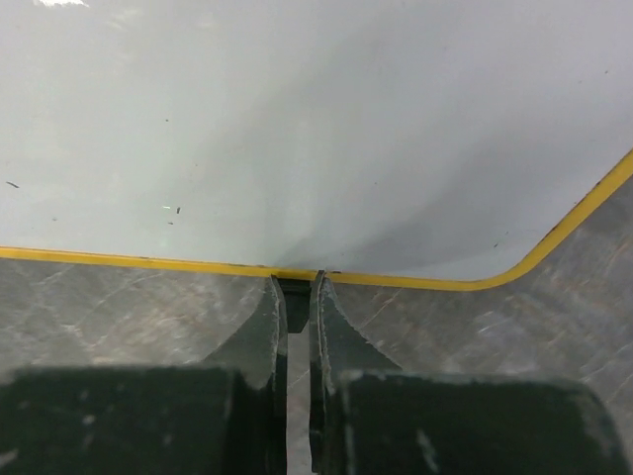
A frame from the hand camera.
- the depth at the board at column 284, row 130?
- roughly 5.1 inches
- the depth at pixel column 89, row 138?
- roughly 5.1 inches
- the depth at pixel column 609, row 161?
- roughly 5.6 inches
